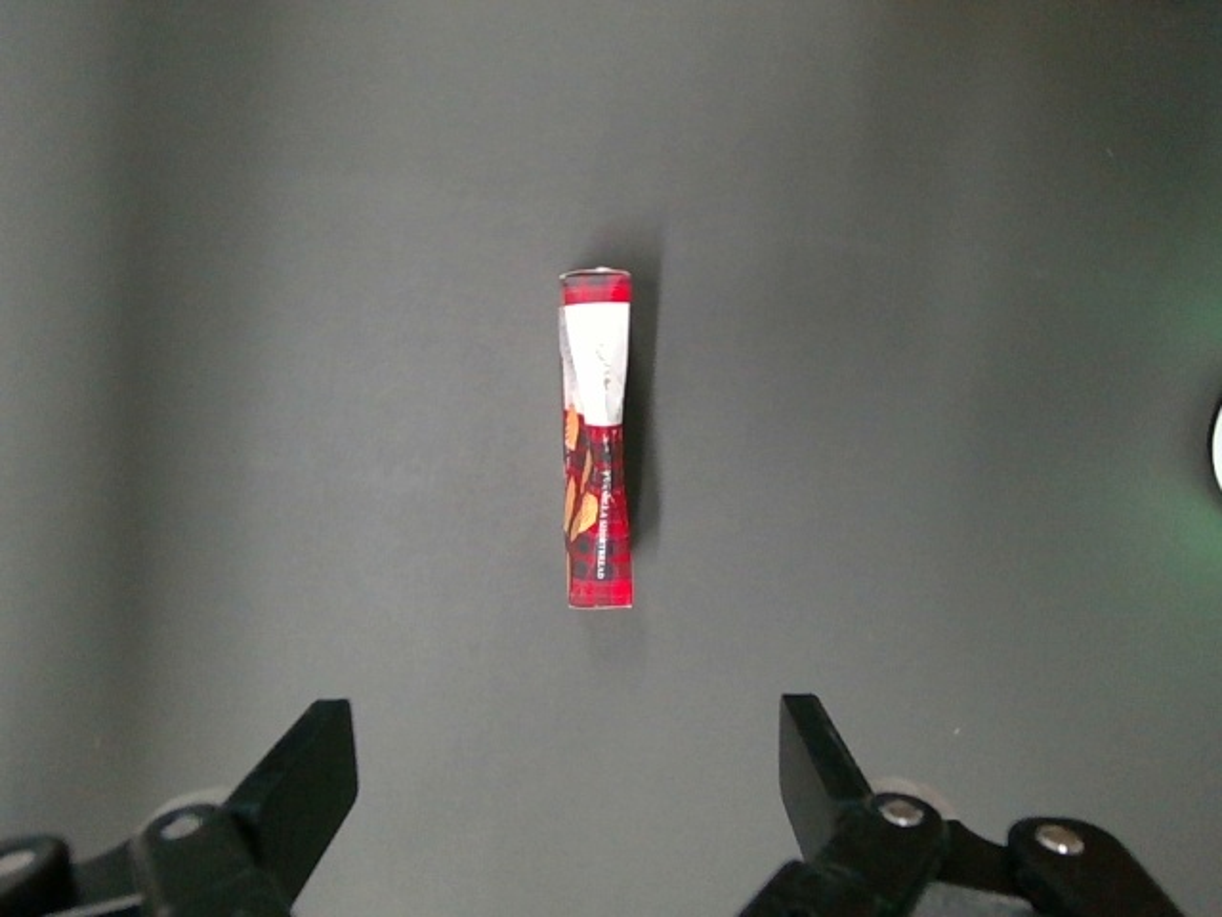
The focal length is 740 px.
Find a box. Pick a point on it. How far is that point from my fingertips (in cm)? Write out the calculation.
Where the fingertips would meet: at (561, 705), depth ≈ 16.3 cm
Box: at (596, 459), depth ≈ 44.7 cm
Ahead = object depth - fingertip depth = 44.7 - 16.3 = 28.4 cm
Right of the fingertips ≈ 0.0 cm
Down from the fingertips ≈ -5.8 cm
Distance = √(ahead² + right² + down²) = √(28.4² + 0.0² + (-5.8)²) = 29.0 cm
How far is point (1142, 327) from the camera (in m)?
0.56
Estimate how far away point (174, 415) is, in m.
0.54
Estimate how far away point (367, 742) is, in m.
0.59
